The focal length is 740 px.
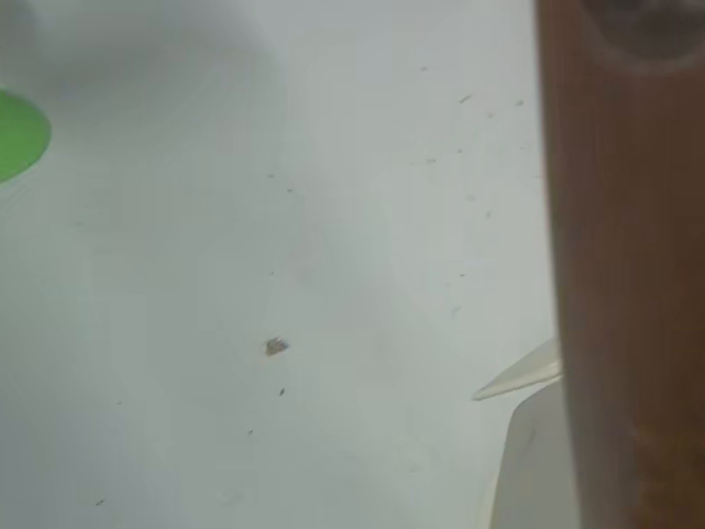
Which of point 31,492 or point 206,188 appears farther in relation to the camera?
point 206,188

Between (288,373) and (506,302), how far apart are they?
13.3 centimetres

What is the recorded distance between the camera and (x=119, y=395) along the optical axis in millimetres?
431

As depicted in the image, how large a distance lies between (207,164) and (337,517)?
0.228 meters

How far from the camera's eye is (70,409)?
42.6 cm

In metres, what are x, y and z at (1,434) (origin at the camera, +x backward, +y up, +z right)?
(-0.417, -0.066, -0.141)

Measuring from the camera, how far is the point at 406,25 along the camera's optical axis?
25.24 inches

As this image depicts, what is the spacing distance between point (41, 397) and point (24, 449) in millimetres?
23

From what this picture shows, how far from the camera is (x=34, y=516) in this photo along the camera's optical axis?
39.8 centimetres

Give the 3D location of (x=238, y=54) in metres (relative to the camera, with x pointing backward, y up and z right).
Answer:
(-0.589, 0.143, -0.075)

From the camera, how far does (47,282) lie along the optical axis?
0.466 meters

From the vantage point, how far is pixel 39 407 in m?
0.425

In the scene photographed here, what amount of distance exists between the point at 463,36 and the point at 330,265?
267 mm

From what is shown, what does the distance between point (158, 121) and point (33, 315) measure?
0.464 ft

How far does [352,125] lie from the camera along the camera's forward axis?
0.559 m

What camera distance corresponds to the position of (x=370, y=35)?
62.6 centimetres

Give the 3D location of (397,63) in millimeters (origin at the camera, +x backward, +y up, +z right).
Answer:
(-609, 150, 36)

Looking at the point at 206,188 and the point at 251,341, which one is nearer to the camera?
the point at 251,341

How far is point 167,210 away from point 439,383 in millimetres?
186

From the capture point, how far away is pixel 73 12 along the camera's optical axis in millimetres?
596
